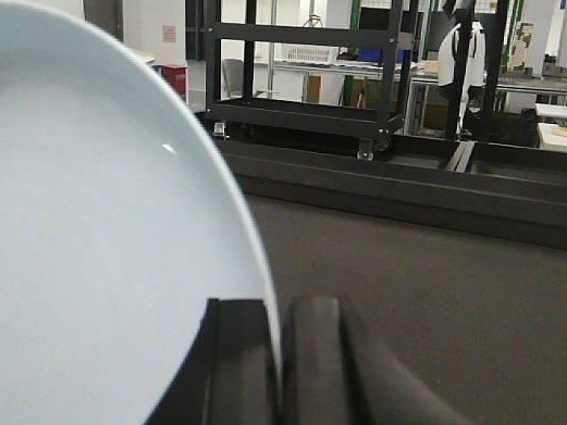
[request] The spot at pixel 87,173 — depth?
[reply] Approximately 0.174 m.
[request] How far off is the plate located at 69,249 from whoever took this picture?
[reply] Maybe 0.176 m.
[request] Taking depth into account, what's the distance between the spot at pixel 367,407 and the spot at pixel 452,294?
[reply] roughly 0.730 m
